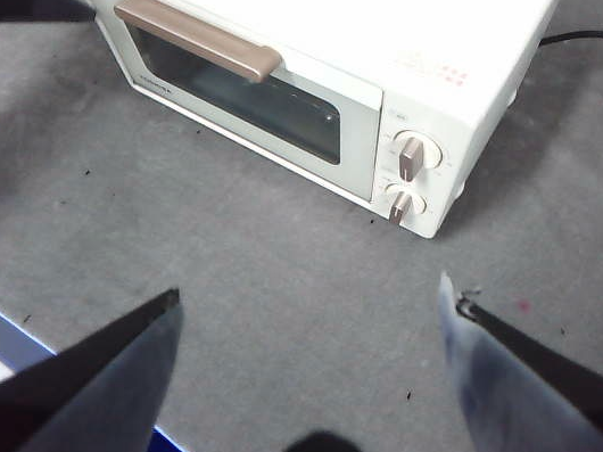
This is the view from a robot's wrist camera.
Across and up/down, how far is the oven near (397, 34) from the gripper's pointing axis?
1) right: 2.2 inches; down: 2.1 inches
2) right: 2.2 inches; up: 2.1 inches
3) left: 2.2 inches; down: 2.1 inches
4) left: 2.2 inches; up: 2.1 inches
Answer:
2) right: 2.2 inches; up: 2.1 inches
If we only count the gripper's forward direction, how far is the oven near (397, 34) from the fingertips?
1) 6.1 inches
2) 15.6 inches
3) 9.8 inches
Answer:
3) 9.8 inches
